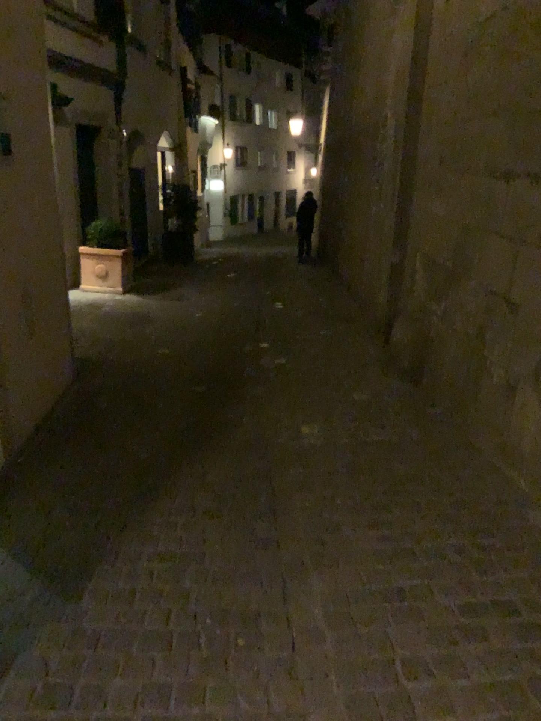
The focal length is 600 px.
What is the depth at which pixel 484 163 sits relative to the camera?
10.9 feet

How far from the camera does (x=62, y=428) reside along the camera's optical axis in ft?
11.1

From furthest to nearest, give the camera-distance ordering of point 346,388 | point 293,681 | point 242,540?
point 346,388 > point 242,540 > point 293,681

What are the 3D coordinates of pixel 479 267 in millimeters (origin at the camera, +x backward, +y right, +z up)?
(-3355, 1168, 474)

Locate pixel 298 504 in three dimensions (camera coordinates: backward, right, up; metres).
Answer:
(-2.73, 0.13, -0.69)

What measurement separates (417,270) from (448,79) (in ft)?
4.22

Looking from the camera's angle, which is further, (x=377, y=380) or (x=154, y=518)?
(x=377, y=380)

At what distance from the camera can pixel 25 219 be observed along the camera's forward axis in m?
3.09

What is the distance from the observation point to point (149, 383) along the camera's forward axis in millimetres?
4277

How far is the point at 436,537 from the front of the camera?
8.08 feet

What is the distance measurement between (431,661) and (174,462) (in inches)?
64.4

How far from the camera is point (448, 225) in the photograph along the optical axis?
12.9 feet

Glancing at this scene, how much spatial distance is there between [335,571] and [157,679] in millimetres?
777

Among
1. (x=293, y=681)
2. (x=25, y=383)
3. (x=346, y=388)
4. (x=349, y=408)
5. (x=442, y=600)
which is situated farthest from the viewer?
(x=346, y=388)

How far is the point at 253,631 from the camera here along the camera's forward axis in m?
1.96

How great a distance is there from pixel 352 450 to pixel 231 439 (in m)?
0.68

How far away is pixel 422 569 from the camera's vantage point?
2.27 metres

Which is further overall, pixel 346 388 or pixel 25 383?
pixel 346 388

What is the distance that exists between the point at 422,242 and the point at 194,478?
2.48 metres

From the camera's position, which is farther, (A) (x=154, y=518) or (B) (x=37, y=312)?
(B) (x=37, y=312)

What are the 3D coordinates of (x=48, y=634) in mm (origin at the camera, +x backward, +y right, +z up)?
(-1891, -695, -883)

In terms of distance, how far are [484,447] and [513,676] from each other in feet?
5.04

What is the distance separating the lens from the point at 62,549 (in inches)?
91.1
